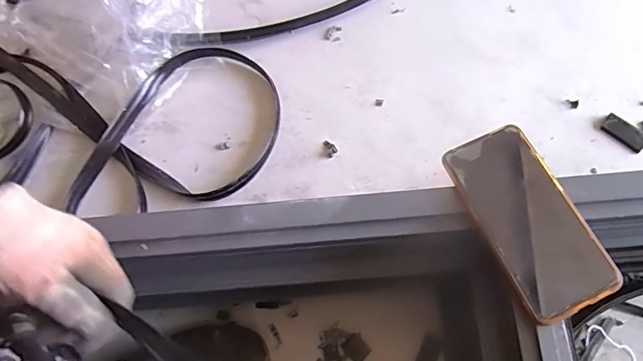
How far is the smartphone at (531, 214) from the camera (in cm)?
35.8
